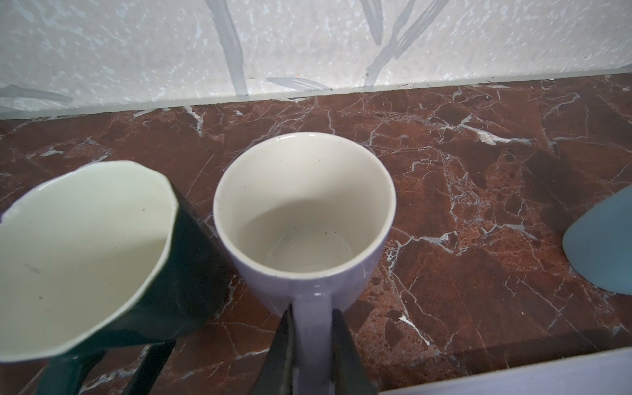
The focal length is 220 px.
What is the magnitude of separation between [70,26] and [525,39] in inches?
24.21

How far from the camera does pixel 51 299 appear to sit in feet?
0.333

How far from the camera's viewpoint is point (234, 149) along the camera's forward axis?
272 millimetres

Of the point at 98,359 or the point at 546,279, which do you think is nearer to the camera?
the point at 98,359

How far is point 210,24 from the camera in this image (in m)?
0.275

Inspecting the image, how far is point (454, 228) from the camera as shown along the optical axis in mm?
224

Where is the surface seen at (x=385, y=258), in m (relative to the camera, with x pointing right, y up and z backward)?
(0.066, -0.055, -0.209)

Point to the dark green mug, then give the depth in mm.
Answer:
(85, 256), 124 mm

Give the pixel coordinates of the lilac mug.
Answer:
(303,219)

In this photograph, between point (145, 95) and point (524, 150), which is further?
point (145, 95)

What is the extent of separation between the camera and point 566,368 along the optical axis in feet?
0.535

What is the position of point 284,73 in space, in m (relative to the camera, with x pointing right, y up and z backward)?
(-0.046, 0.174, -0.334)

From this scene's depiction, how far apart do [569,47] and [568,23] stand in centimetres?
5.0

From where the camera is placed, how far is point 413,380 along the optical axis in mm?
164

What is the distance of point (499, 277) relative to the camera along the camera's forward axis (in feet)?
0.659

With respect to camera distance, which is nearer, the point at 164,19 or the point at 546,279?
the point at 546,279

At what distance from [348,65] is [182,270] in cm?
33.7

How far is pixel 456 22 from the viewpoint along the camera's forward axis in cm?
30.8

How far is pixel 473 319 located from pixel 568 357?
2.74 inches
